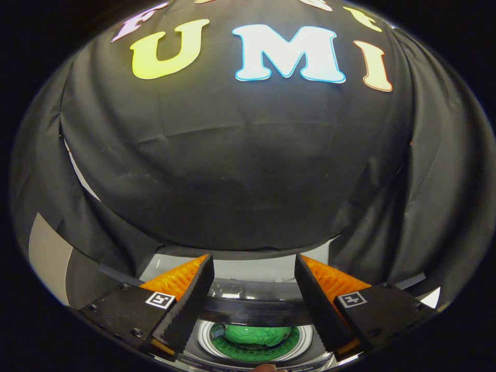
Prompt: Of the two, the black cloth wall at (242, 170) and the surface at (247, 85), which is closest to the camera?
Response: surface at (247, 85)

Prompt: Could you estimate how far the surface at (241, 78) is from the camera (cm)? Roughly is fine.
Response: 44

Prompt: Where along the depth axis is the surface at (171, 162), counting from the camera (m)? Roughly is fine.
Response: 0.63

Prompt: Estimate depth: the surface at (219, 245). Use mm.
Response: 946

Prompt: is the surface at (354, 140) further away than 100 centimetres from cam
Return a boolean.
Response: False

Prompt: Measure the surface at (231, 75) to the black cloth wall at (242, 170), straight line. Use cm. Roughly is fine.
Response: 41

